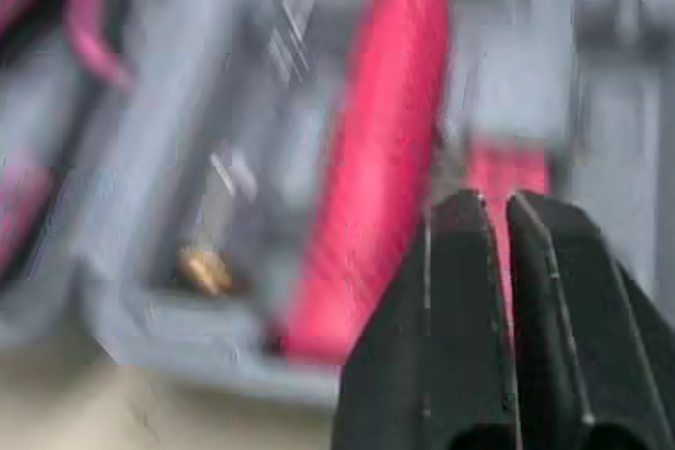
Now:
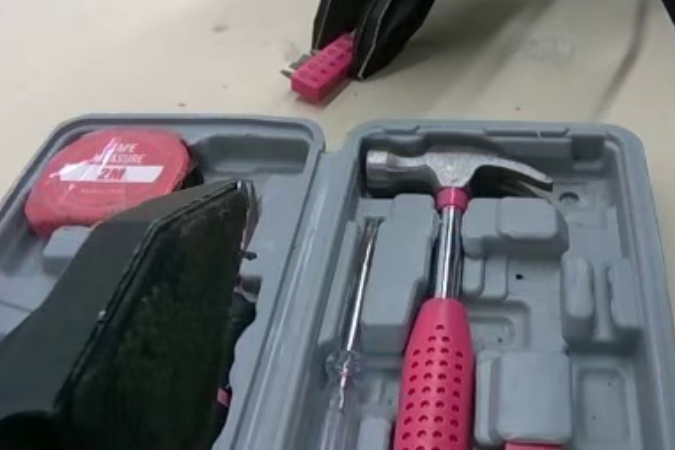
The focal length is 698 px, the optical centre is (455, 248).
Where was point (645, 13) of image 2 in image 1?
out of view
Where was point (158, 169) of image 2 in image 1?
out of view
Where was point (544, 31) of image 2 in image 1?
out of view
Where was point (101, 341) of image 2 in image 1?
on the gripper
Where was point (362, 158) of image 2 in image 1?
out of view
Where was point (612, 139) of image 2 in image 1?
out of view
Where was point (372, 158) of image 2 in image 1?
out of view
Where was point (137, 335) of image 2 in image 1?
on the gripper
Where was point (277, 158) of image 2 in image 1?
out of view
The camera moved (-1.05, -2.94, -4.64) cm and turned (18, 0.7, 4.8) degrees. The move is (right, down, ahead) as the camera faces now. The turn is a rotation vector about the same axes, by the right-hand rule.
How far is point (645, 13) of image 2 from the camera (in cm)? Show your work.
Same point in image 1: out of view, so can't triangulate
Depth: about 36.8 cm
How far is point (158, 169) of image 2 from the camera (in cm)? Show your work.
Same point in image 1: out of view, so can't triangulate
Depth: about 27.0 cm
